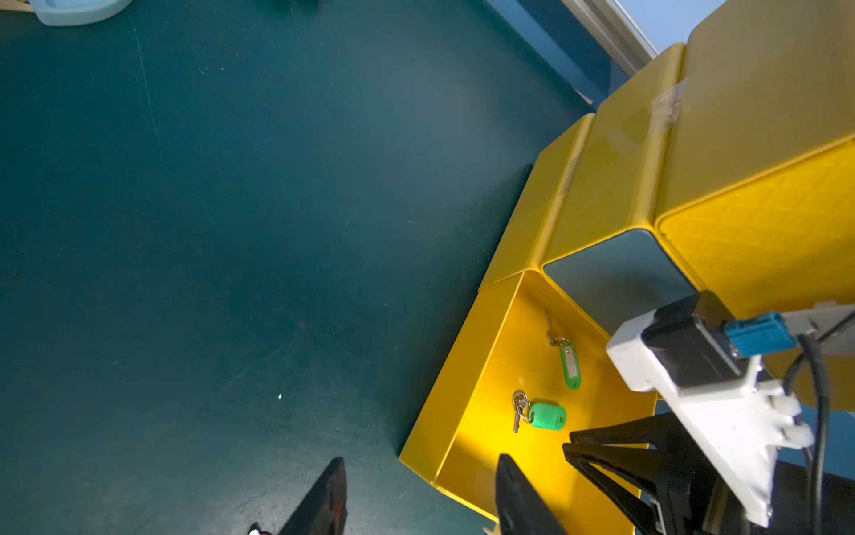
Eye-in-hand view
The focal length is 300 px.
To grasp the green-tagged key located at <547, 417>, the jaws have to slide right.
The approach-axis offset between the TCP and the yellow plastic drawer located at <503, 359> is 15.2 centimeters.
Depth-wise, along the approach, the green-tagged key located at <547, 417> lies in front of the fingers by 12.9 centimeters.
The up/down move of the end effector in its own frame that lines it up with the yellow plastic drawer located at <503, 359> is 9.4 centimeters down.
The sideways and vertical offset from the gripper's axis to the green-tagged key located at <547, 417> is 11.4 centimeters right and 13.6 centimeters down.
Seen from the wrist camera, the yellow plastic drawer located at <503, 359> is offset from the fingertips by 7.4 centimeters right.
